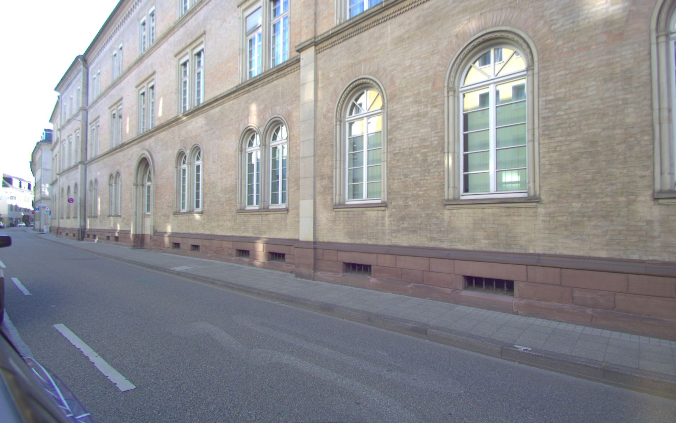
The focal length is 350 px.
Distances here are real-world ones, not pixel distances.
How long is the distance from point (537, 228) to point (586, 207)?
702 millimetres

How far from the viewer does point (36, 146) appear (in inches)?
2076

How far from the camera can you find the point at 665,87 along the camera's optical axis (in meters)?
4.48

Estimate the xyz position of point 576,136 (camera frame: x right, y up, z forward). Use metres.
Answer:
(3.55, 1.04, 5.11)

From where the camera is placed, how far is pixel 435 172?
6.62 m

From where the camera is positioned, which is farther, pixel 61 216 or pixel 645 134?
pixel 61 216

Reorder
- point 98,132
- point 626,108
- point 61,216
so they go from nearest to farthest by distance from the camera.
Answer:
1. point 626,108
2. point 98,132
3. point 61,216

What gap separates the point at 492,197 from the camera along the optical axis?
5900 millimetres

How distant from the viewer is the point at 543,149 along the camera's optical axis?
537cm

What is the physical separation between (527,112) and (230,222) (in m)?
9.63

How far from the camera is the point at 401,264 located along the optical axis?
23.1ft

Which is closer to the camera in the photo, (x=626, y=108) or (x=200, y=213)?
(x=626, y=108)

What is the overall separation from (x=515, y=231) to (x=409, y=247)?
6.42 feet

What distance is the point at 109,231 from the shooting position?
22696mm

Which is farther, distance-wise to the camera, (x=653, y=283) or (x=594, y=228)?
(x=594, y=228)

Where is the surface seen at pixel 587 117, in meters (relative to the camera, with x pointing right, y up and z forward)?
(3.64, 1.29, 5.03)

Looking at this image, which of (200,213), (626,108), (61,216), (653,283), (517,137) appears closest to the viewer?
(653,283)

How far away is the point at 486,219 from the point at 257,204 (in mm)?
7791

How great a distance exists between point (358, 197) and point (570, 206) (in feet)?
15.3

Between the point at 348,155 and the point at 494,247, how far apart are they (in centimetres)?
398

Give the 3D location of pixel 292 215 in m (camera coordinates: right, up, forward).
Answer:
(-1.14, -0.14, 9.97)

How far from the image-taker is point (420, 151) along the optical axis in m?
6.84

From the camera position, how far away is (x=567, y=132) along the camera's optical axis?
518 cm
